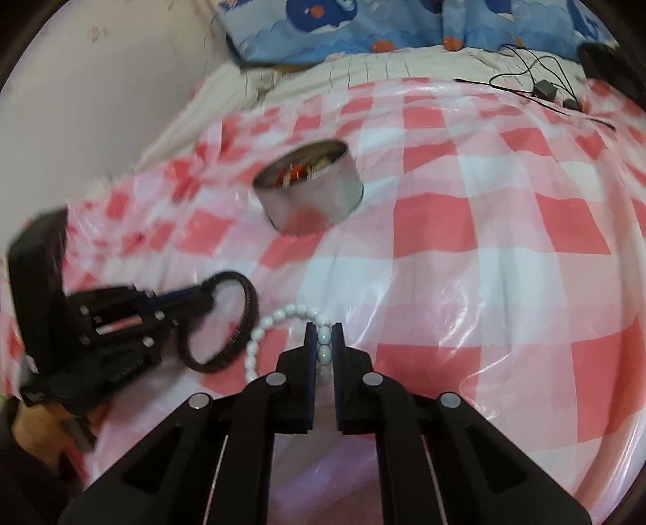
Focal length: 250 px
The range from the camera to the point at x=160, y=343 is 130 mm.
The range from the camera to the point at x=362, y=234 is 173 mm.
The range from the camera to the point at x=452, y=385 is 96 mm.
